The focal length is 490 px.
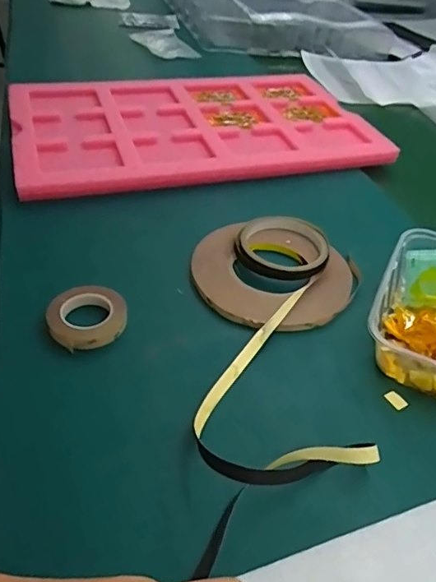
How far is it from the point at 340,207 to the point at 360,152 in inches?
3.28

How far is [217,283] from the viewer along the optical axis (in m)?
0.45

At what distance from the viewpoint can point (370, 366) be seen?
1.334 ft

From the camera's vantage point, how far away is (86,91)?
73.4 centimetres

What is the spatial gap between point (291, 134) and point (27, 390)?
0.49 meters

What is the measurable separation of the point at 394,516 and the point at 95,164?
477 millimetres

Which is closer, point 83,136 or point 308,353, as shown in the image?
point 308,353

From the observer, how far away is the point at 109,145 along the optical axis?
62.0 centimetres

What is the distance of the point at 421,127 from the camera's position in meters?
0.82

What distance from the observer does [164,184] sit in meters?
0.58

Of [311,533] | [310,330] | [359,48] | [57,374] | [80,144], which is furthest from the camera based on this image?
[359,48]

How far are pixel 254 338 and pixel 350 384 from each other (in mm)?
85

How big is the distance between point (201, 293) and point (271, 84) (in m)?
0.53

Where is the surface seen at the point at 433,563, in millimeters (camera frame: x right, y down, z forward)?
(126, 159, 286)

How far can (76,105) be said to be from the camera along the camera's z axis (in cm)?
71.3

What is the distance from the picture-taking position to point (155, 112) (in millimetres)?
707

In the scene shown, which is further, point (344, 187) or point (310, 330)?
point (344, 187)

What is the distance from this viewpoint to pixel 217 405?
1.198ft

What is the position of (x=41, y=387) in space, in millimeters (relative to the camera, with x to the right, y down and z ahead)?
(-133, 73, 370)

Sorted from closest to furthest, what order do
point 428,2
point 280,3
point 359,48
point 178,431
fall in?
point 178,431
point 359,48
point 280,3
point 428,2

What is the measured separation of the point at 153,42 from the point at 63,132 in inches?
17.50

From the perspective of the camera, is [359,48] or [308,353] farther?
[359,48]

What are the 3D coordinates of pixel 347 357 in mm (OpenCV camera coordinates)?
(110, 57, 412)
